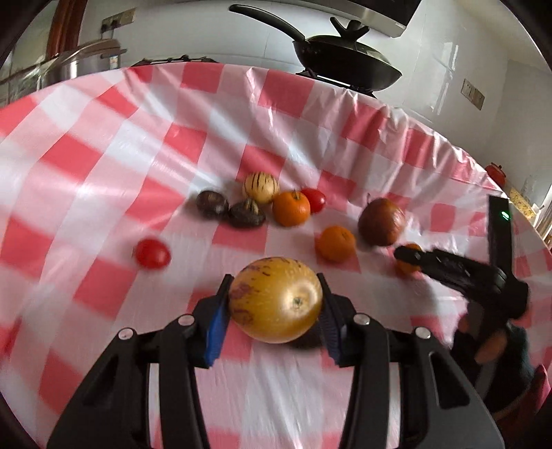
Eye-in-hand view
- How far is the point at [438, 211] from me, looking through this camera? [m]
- 0.305 m
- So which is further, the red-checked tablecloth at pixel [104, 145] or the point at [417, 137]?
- The point at [417, 137]
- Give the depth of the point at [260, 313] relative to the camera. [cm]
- 8.9 cm
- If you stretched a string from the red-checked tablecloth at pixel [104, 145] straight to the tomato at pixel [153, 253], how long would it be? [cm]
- 13.0 cm
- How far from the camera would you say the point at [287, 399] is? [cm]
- 11.7 cm
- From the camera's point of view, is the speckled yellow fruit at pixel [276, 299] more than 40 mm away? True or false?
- True
